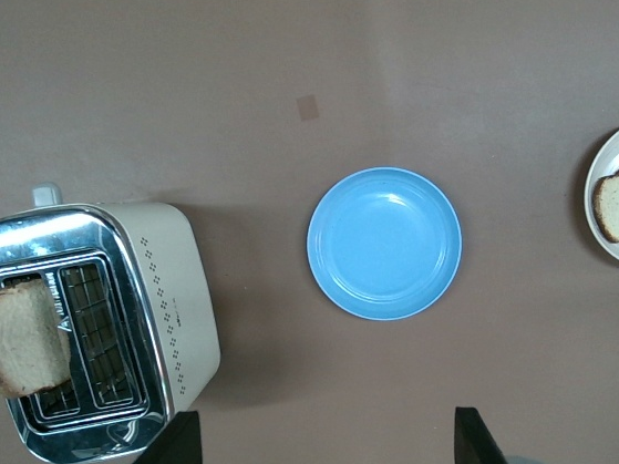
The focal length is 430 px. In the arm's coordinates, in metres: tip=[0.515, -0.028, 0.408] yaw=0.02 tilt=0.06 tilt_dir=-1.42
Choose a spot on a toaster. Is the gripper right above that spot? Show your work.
Toaster: pixel (119, 265)
Going straight down, the gripper lands at: (347, 257)
Gap right in the picture ≈ -0.206 m
Gap up in the picture ≈ 0.025 m
Picture right, in the arm's axes = (cos(yaw), sin(yaw)) = (cos(0.02), sin(0.02)) = (1.000, 0.020)
Picture up, in the arm's axes = (-sin(yaw), cos(yaw)) = (-0.020, 1.000)
Move = gap right × picture right + gap up × picture up = -0.206 × (1.000, 0.020) + 0.025 × (-0.020, 1.000) = (-0.206, 0.021) m
Goal = tip + move = (0.515, -0.028) + (-0.206, 0.021) = (0.309, -0.007) m
Distance to move = √((-0.206)² + 0.021²) = 0.207 m
Lined up (within 0.02 m)? 0.207 ≥ 0.02, so no
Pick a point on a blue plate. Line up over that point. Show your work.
Blue plate: pixel (384, 240)
Going straight down, the gripper lands at: (347, 257)
Gap right in the picture ≈ 0.049 m
Gap up in the picture ≈ 0.020 m
Picture right, in the arm's axes = (cos(yaw), sin(yaw)) = (cos(0.02), sin(0.02)) = (1.000, 0.020)
Picture up, in the arm's axes = (-sin(yaw), cos(yaw)) = (-0.020, 1.000)
Move = gap right × picture right + gap up × picture up = 0.049 × (1.000, 0.020) + 0.020 × (-0.020, 1.000) = (0.049, 0.021) m
Goal = tip + move = (0.515, -0.028) + (0.049, 0.021) = (0.564, -0.007) m
Distance to move = √(0.049² + 0.021²) = 0.053 m
Lined up before the move (within 0.02 m)? 0.053 ≥ 0.02, so no
